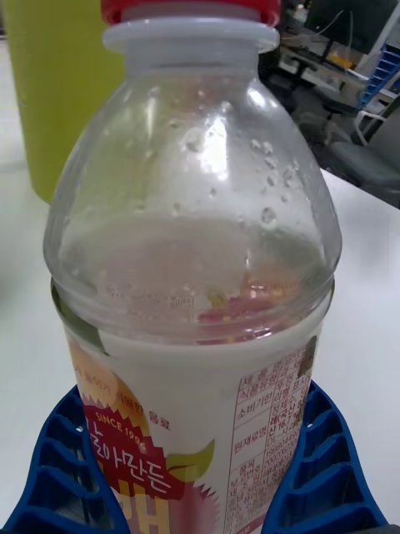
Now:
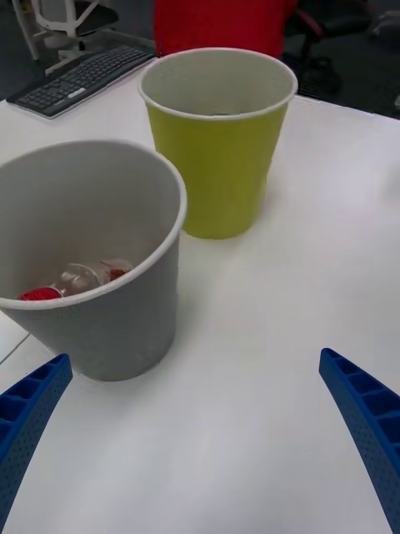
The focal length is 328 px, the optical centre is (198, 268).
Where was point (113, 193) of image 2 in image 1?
out of view
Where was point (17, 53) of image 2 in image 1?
out of view
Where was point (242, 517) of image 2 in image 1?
out of view
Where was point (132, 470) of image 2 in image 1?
out of view
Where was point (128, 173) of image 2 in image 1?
out of view
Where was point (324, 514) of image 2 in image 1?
out of view
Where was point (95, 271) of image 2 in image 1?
out of view
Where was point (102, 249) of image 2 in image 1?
out of view
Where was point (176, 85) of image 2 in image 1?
out of view
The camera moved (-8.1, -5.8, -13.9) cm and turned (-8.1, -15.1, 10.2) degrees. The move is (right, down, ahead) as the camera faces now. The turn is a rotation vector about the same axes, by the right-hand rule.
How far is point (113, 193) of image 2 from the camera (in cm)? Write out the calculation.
In image 1: out of view, so can't triangulate
Estimated depth ≈ 37.6 cm
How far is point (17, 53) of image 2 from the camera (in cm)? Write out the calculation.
In image 1: out of view, so can't triangulate
Estimated depth ≈ 290.4 cm
